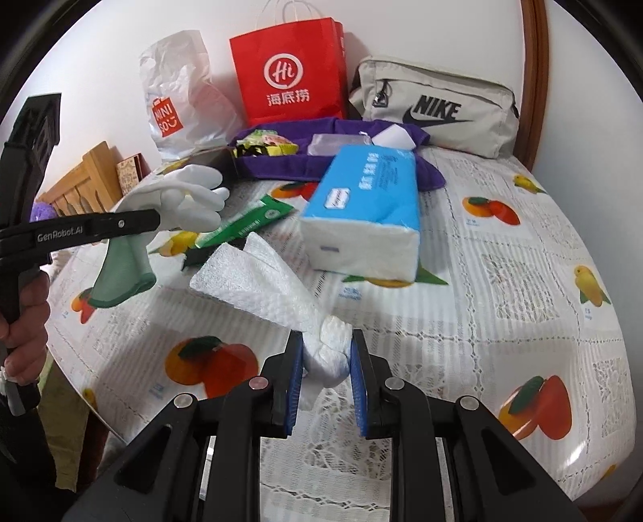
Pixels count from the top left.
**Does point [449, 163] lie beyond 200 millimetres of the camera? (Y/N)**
Y.

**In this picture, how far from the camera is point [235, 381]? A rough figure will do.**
150 millimetres.

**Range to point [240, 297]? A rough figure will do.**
114 millimetres.

